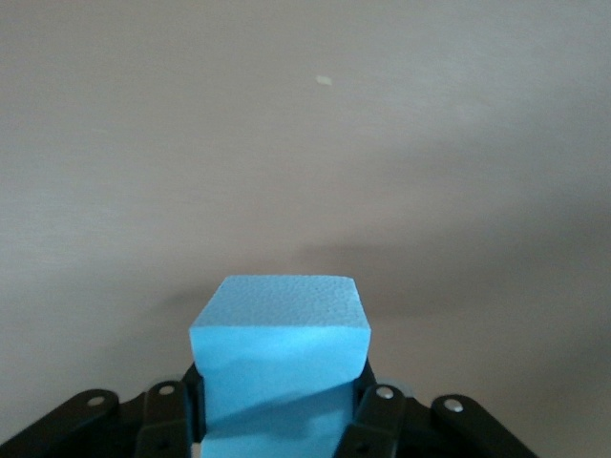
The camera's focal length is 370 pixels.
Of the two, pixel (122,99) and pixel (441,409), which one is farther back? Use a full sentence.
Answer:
Of pixel (122,99) and pixel (441,409), the one sitting further away is pixel (122,99).
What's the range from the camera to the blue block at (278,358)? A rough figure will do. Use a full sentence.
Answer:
The blue block at (278,358) has a depth from the camera of 121 millimetres.
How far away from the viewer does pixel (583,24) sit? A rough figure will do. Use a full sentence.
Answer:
From where the picture was taken, pixel (583,24) is about 236 millimetres away.
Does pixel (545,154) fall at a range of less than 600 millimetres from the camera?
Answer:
yes
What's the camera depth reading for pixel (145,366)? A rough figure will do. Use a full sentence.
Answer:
Pixel (145,366) sits 250 millimetres from the camera.
